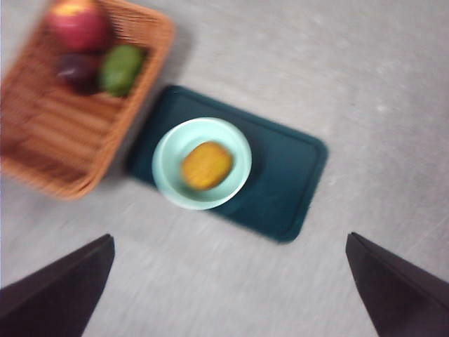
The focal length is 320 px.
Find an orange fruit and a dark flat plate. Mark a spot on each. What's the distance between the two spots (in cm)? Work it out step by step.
Orange fruit: pixel (207, 165), depth ≈ 41.4 cm
Dark flat plate: pixel (287, 176), depth ≈ 45.2 cm
Offset in the image plane ≈ 11.4 cm
Depth offset = 45.2 - 41.4 = 3.8 cm
Straight-line distance = sqrt(offset in the image plane^2 + depth offset^2) = sqrt(11.4^2 + 3.8^2) = 12.0 cm
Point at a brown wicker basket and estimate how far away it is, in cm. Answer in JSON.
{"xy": [66, 105], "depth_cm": 48.3}
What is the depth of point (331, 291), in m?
0.413
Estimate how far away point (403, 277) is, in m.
0.087
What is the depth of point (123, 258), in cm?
43.4
